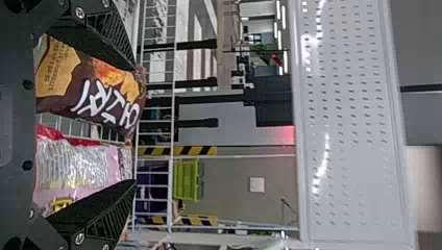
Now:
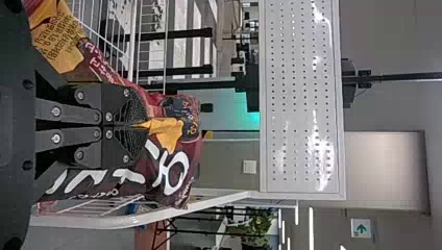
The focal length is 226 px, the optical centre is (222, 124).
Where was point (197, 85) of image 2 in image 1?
[201, 99]
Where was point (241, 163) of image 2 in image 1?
[248, 180]
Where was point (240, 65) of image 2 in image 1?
[240, 77]
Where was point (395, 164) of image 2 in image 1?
[417, 181]
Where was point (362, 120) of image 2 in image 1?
hidden
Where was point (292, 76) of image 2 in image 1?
[334, 90]
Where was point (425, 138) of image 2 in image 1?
out of view
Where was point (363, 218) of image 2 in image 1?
hidden
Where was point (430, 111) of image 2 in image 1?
out of view
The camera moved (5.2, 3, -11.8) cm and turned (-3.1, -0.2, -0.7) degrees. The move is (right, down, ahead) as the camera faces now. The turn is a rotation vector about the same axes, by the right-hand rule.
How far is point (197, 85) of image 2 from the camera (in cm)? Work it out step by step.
In image 1: (201, 99)
Lens distortion: small
Without the rotation = (201, 99) rotated by (3.1, 0.2, 0.7) degrees = (202, 86)
Parallax in x = 202 − 197 = 5 px, too small to triangulate
Depth by eye ≈ 139.2 cm
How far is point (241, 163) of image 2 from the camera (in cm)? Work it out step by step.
In image 1: (248, 180)
Lens distortion: small
Without the rotation = (248, 180) rotated by (3.1, 0.2, 0.7) degrees = (248, 168)
Parallax in x = 248 − 241 = 7 px, too small to triangulate
Depth by eye ≈ 196.9 cm
